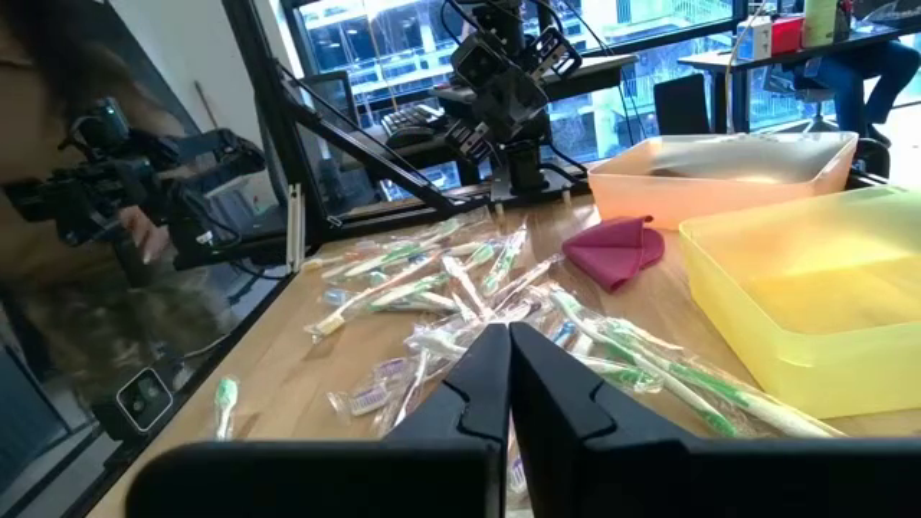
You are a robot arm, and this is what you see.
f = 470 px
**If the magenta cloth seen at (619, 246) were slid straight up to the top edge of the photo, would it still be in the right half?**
yes

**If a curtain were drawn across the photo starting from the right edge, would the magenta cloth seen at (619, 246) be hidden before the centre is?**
yes

